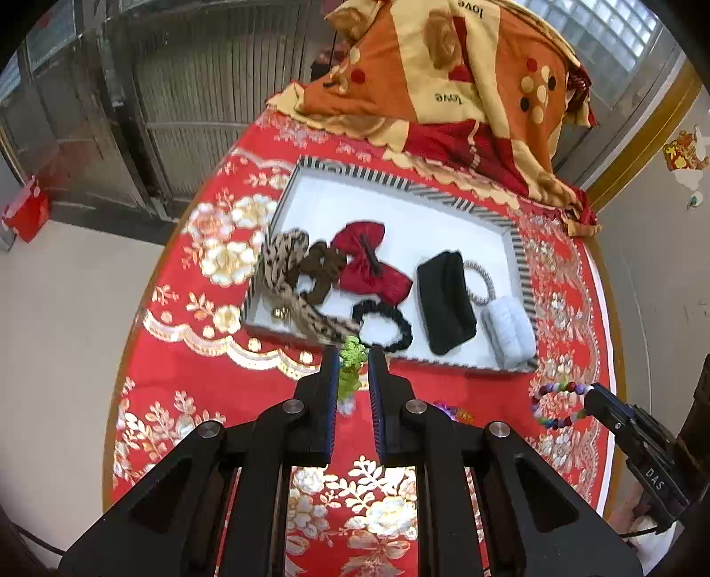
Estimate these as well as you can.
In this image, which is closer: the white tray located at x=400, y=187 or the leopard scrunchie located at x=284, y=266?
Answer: the leopard scrunchie
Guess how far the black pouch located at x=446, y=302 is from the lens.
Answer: 27.1cm
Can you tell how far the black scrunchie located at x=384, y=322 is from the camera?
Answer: 28.5cm
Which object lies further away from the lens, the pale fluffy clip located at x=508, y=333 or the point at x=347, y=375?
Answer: the pale fluffy clip located at x=508, y=333
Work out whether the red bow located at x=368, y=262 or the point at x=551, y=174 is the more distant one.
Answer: the point at x=551, y=174
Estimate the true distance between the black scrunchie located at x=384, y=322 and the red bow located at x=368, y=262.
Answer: 6.6cm
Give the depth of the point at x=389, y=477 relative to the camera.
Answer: 22.1cm
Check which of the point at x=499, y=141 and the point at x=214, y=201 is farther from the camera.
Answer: the point at x=499, y=141
